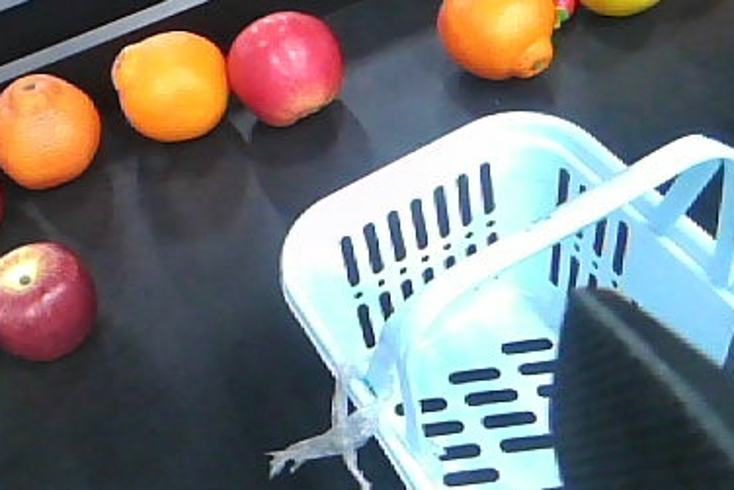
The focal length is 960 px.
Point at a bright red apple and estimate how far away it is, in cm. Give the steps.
Location: (285, 59)
Edges: (235, 92), (337, 38)
Span in the image = √((337 − 235)² + (92 − 38)²) = 115 px
Physical span ≈ 9.4 cm
Depth = focal length × physical span ÷ span in the image = 960 × 9.4 ÷ 115 = 78.5 cm
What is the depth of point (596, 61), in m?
0.81
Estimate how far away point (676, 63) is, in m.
0.79
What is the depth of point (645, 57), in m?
0.80
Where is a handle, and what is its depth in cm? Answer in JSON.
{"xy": [688, 161], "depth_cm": 40.2}
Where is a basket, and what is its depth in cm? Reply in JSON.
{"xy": [407, 317], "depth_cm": 38.9}
